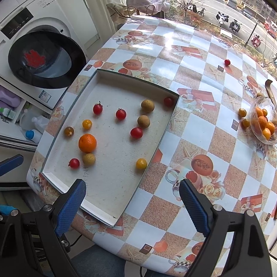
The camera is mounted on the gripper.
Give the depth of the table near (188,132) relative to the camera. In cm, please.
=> 26.3 centimetres
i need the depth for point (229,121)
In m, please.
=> 0.259 metres
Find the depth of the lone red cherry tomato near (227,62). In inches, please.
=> 11.2 inches
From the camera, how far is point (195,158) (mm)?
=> 249 millimetres
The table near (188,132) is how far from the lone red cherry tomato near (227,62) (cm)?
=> 28.2 centimetres
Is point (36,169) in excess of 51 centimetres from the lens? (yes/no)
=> no
